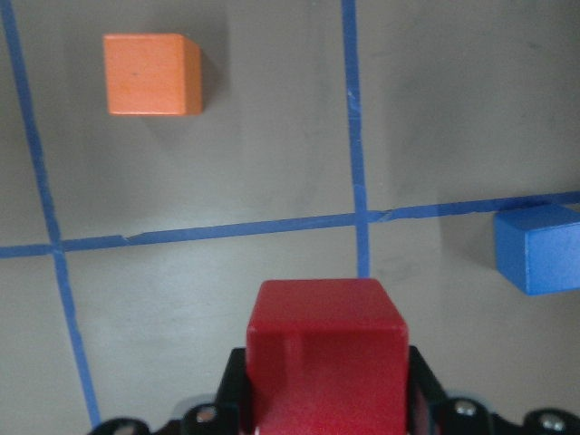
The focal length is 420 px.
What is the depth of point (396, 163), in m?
0.320
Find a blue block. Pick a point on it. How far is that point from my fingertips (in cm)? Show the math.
Where the fingertips would meet: pixel (322, 369), depth ≈ 16.0 cm
Blue block: pixel (536, 237), depth ≈ 28.1 cm
Ahead = object depth - fingertip depth = 28.1 - 16.0 = 12.1 cm
Right of the fingertips ≈ 15.2 cm
Down from the fingertips ≈ -4.4 cm
Total distance = √(ahead² + right² + down²) = √(12.1² + 15.2² + (-4.4)²) = 19.9 cm
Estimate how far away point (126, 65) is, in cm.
26.1
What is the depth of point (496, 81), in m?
0.305
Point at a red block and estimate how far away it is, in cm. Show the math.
Location: (327, 353)
Edges: (246, 357), (407, 357)
Span in pixels = 407 - 246 = 161 px
Physical span ≈ 4.9 cm
Distance from the camera = focal length × physical span / span in pixels = 420 × 4.9 / 161 = 12.8 cm
